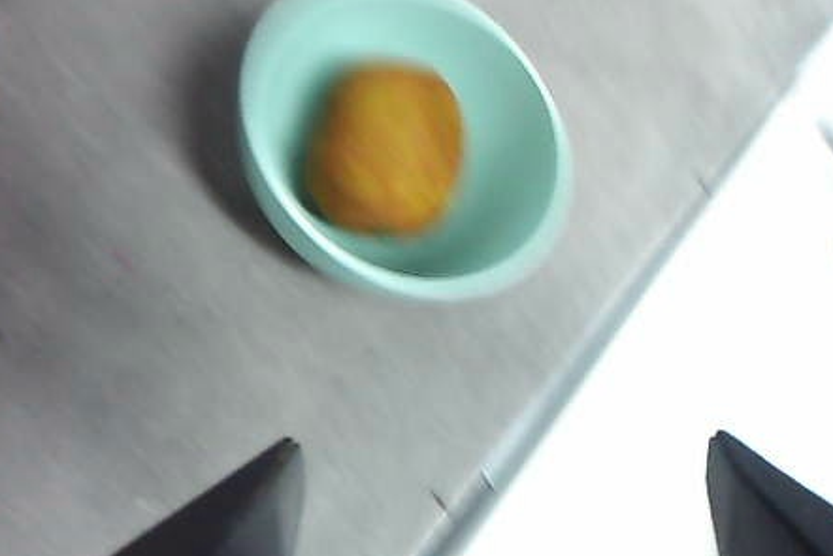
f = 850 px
Q1. I need the width of the fuzzy brown-yellow kiwi @ (387,149). In cm, please.
A1. Maybe 5.4 cm.

